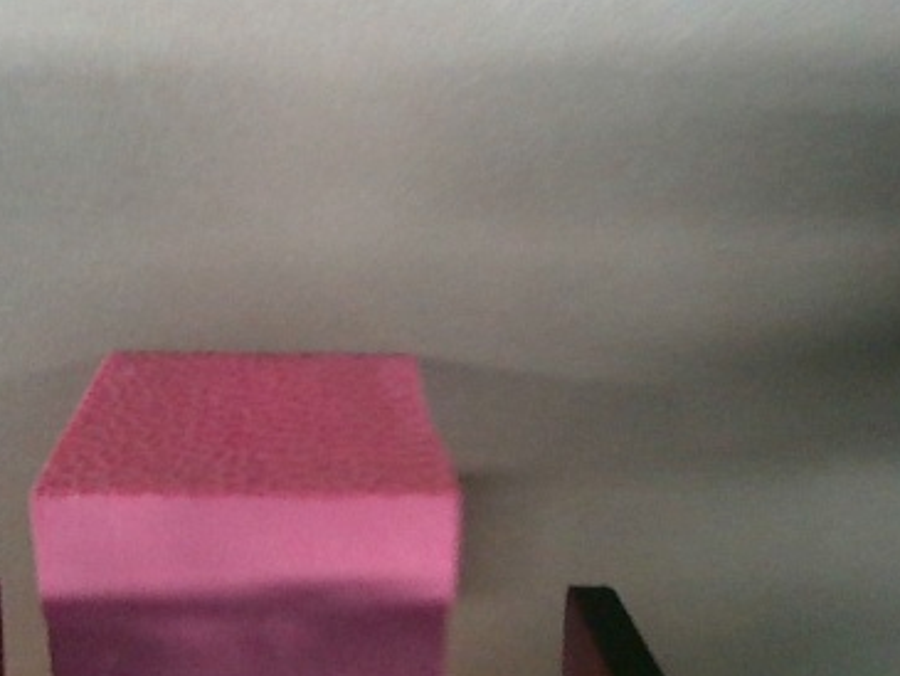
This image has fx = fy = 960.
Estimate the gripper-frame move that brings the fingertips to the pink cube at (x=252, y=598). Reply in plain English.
In gripper coordinates, the offset from the fingertips to the pink cube at (x=252, y=598) is 0.2 cm left, 2.1 cm up and 3.1 cm back.

